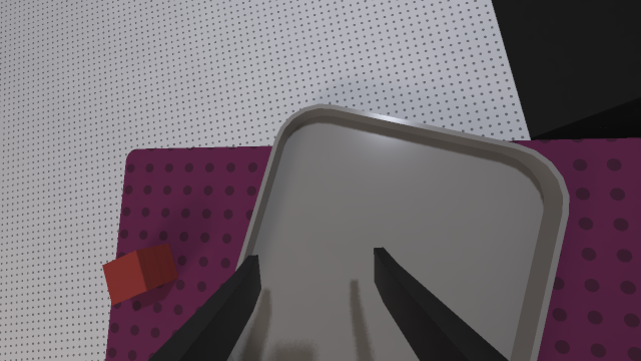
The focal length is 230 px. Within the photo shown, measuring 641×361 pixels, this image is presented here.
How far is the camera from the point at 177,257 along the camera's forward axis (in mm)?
256

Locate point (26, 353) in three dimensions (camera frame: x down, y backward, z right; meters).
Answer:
(0.208, -0.272, -0.354)

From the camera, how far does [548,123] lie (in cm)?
84.4

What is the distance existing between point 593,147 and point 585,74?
1.040m

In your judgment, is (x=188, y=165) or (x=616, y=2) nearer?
(x=188, y=165)

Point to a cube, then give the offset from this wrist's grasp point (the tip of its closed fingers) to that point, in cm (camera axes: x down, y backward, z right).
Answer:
(139, 272), offset (3.1, -7.1, -17.1)

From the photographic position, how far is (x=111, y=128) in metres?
0.287

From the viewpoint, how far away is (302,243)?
0.233m

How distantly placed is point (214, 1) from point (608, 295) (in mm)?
504

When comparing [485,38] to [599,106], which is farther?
[599,106]

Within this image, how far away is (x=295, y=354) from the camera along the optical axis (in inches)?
8.79

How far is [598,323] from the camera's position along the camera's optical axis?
192 millimetres

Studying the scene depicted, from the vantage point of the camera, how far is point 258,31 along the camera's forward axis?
27.0 cm

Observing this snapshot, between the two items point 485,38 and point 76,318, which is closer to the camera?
point 485,38

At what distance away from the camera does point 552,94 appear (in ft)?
2.797

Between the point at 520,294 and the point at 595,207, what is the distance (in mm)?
102

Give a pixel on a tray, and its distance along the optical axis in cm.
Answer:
(413, 208), 22.1 cm

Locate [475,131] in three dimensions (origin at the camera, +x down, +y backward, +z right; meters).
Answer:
(-0.048, -0.222, 0.152)

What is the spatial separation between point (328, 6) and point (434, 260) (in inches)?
11.62
